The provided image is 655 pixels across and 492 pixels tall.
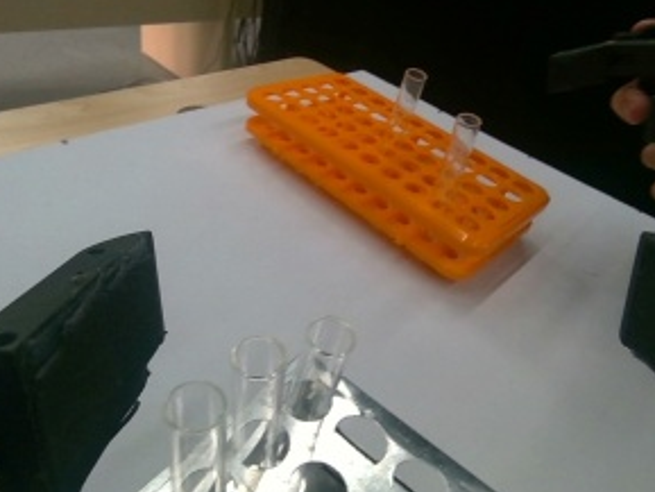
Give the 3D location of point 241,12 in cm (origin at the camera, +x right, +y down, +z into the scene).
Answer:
(-30.1, -82.1, 172.7)

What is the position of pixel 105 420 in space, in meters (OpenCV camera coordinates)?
(-0.035, 0.028, 0.079)

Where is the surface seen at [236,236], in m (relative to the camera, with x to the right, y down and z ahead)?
(-0.063, -0.006, 0.347)

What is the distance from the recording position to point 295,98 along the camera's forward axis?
43.0 centimetres

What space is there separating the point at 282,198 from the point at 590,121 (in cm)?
85.9

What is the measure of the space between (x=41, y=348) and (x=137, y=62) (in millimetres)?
2374

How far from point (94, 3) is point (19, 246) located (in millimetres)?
1481

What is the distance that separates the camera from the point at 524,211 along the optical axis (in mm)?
361

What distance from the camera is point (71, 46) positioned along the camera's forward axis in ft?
7.023

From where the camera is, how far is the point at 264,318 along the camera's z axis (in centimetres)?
29.6

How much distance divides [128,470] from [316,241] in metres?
0.193

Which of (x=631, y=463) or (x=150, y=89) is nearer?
(x=631, y=463)

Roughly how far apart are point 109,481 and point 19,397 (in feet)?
0.576

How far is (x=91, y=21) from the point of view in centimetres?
151.1

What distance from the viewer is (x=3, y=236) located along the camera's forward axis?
11.97 inches

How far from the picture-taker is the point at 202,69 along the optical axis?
1.948 m

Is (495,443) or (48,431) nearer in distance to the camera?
(48,431)

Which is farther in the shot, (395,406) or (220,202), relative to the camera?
(220,202)

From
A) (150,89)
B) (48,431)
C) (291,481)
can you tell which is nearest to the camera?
(48,431)

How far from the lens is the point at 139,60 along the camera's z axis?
2172 mm

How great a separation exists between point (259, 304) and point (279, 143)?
0.165m

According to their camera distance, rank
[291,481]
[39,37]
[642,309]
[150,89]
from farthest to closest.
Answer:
[39,37] → [150,89] → [291,481] → [642,309]

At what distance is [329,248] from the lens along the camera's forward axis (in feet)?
1.172
